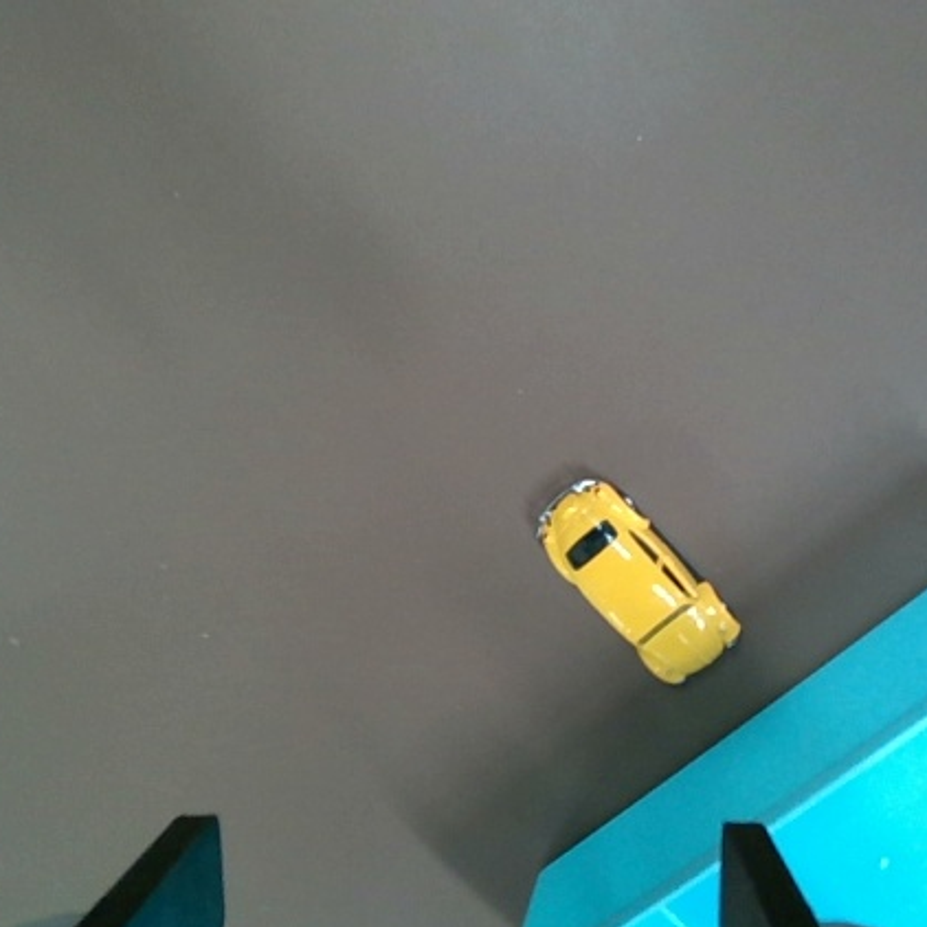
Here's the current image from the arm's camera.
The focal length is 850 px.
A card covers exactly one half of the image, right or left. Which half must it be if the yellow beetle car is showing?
left
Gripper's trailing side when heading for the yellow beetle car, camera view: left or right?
left
